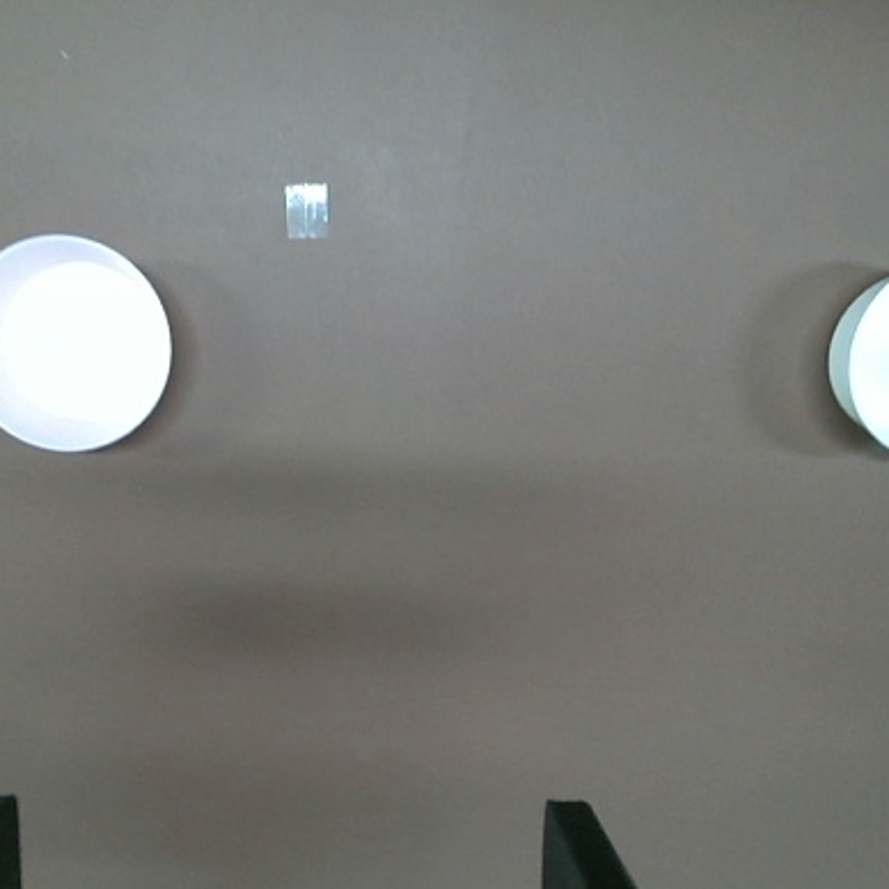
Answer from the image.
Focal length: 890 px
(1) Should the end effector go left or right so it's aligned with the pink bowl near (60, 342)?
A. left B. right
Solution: A
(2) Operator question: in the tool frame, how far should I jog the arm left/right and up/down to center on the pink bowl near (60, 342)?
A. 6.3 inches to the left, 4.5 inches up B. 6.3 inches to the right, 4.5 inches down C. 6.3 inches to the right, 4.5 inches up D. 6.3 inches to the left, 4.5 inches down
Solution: A
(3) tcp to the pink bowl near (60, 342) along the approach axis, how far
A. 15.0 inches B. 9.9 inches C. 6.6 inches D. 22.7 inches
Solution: A
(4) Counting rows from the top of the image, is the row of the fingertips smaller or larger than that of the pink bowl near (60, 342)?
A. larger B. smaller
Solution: A
